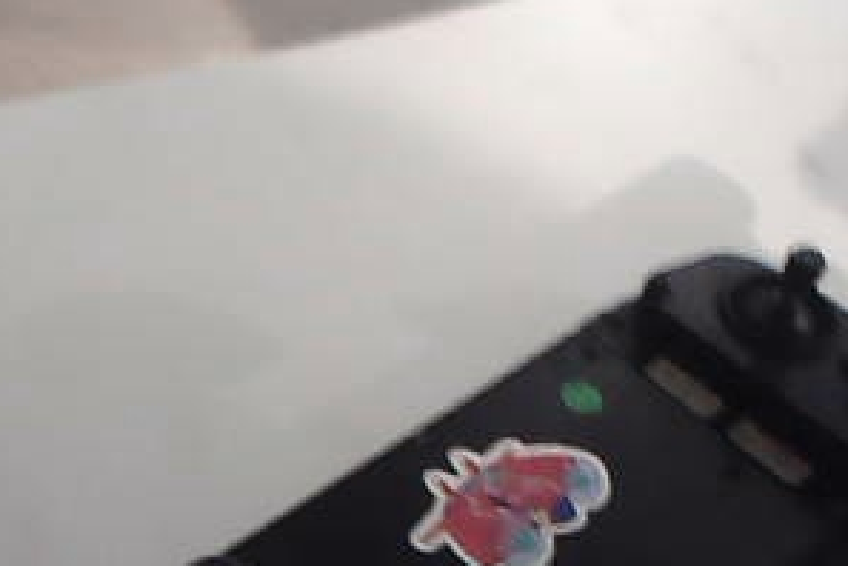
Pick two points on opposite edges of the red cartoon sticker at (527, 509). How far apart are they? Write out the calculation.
Actual size ≈ 3.5 cm
Edge pixels: (433, 498), (587, 516)
Apparent size = √((587 − 433)² + (516 − 498)²) = 155 px
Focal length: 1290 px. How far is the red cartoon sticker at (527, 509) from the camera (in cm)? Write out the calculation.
Depth = focal length × actual size / apparent size = 1290 × 3.5 / 155 = 29.1 cm
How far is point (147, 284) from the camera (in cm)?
34.3
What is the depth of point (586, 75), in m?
0.444
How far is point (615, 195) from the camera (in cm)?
40.6
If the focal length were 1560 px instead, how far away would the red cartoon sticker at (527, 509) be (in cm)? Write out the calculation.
Depth = focal length × actual size / apparent size = 1560 × 3.5 / 155 = 35.2 cm
